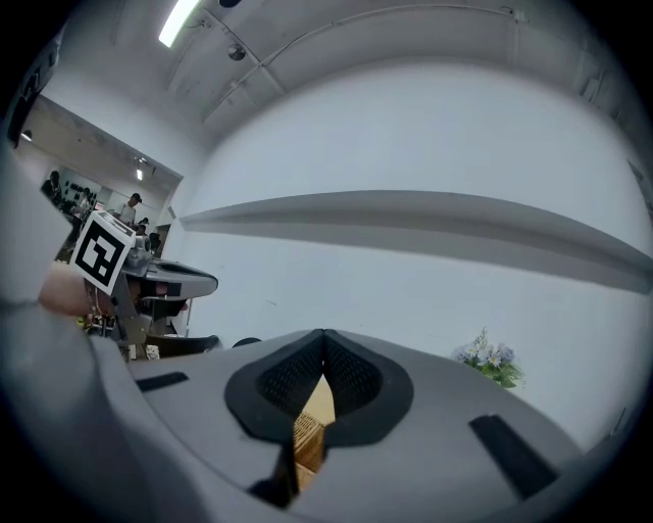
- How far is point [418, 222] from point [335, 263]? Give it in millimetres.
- about 379mm
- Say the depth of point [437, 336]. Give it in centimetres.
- about 42.0cm
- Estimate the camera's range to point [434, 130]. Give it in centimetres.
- about 42.0cm
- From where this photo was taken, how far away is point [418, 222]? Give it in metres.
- about 0.541m
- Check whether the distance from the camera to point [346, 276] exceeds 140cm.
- nope
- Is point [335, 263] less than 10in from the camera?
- nope
